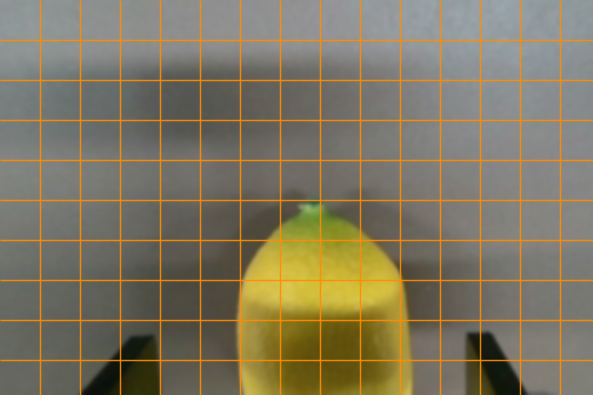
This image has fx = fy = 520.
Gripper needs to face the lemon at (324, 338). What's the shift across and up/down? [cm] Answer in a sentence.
The gripper is lined up with the lemon at (324, 338) once it moves 0.4 cm right and 0.8 cm up.

